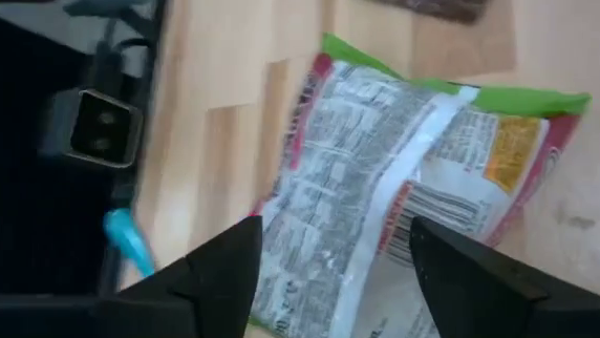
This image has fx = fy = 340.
1. From this vantage point, how far off is point (259, 303) (inches)?
5.5
2. From this vantage point, how far off is point (240, 173) (inches)?
8.1
3. From this vantage point, how far off is point (123, 53) (inches)?
10.3
4. From this vantage point, how far off is point (565, 276) (inches)?
4.9
5. From this vantage point, how far off is point (392, 14) (inches)?
7.2
6. From this vantage point, how far off is point (240, 69) (inches)?
8.8
7. From this vantage point, how far off is point (493, 105) (inches)?
5.5
